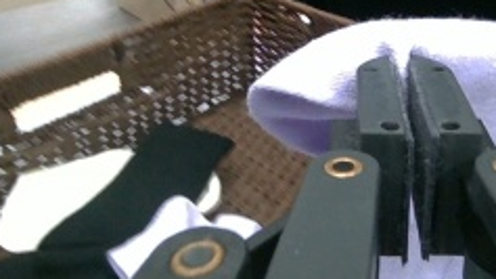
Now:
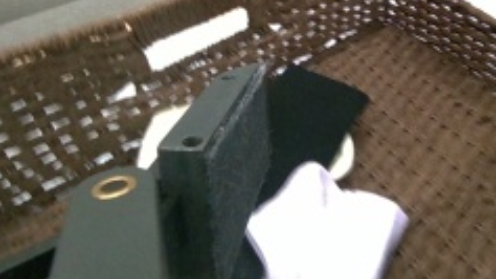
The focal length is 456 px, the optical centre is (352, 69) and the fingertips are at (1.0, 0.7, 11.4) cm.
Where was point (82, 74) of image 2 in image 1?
out of view
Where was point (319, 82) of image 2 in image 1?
[187, 134]
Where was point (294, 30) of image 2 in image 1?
[165, 93]
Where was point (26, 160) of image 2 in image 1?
out of view
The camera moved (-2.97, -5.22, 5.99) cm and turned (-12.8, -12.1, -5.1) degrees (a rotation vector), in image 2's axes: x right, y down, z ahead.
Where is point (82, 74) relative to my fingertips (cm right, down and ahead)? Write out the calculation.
In image 1: out of view, so can't triangulate
Estimated depth ≈ 27.5 cm
Right of the camera = (x − centre x) × depth ÷ focal length = (82 − 352) × 27.5 ÷ 456 = -16.3 cm
Down from the camera = (y − centre y) × depth ÷ focal length = (74 − 69) × 27.5 ÷ 456 = 0.3 cm
Offset = (right, down, depth) − fingertips = (-16.3, 0.3, 27.5) − (1.0, 0.7, 11.4) = (-17.3, -0.4, 16.1) cm
Would the fingertips close on that exact spot? no
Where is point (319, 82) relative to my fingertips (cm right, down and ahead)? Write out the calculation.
In image 1: (187, 134)
Lens distortion: small
Corrected for the turn = (187, 134) rotated by (12.8, 12.1, 5.1) degrees = (290, 21)
Disparity in y = 21 − 82 = -61 px
Pixels from centre = 21 − 69 = -48 px
Depth = (focal length × move down − pixels from centre × move ahead) ÷ disparity = (456 × (-5.22) − (-48) × 5.99) ÷ (-61) = (-2380.32 − (-287.52)) ÷ (-61) = -2092.8 ÷ (-61) = 34.3 cm
Right of the camera = (x − centre x) × depth ÷ focal length = (319 − 352) × 34.3 ÷ 456 = -2.5 cm
Down from the camera = (y − centre y) × depth ÷ focal length = (82 − 69) × 34.3 ÷ 456 = 1.0 cm
Offset = (right, down, depth) − fingertips = (-2.5, 1.0, 34.3) − (1.0, 0.7, 11.4) = (-3.5, 0.3, 22.9) cm
Would the fingertips close on that exact spot? no
